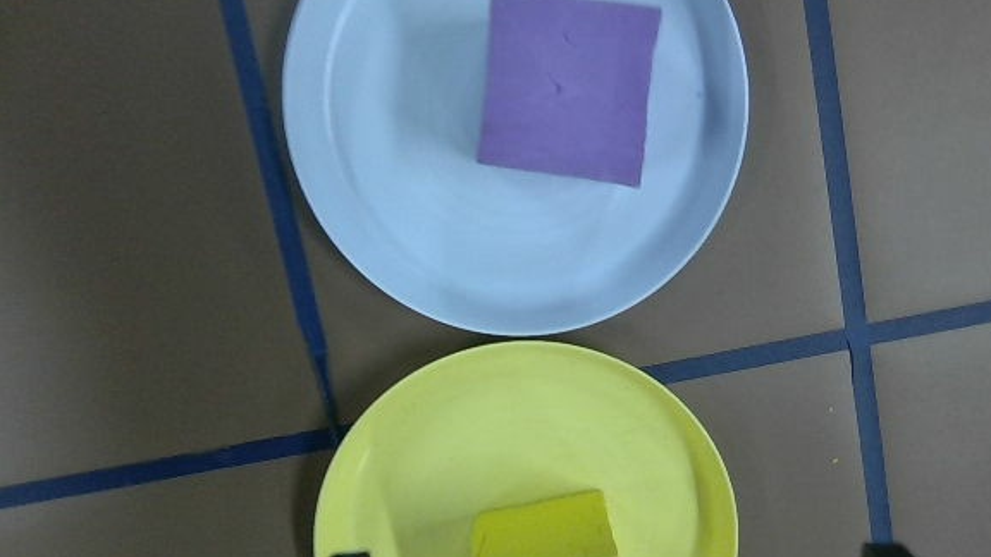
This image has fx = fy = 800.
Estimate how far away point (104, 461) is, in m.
0.37
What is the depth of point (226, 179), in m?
0.35
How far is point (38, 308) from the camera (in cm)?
35.8
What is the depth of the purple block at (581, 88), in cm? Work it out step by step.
Real span ≈ 6.1 cm
Opposite edges: (486, 77), (647, 96)
Span in the image = √((647 - 486)² + (96 - 77)²) = 162 px
Distance from the camera = focal length × real span / span in the image = 800 × 6.1 / 162 = 30.1 cm
